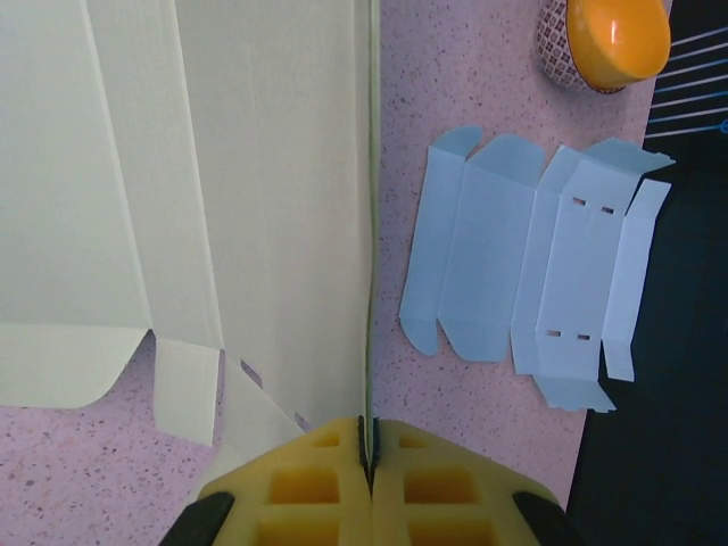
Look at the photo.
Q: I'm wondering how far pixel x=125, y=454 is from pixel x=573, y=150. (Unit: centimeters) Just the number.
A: 46.1
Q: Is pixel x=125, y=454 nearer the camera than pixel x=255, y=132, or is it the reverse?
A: pixel x=255, y=132
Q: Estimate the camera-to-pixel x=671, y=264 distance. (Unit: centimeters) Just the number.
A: 49.3
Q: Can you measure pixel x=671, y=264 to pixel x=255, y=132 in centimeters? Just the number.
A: 50.6
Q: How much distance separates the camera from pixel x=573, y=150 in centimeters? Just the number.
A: 44.0
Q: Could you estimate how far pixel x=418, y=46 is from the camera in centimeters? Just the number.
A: 35.9
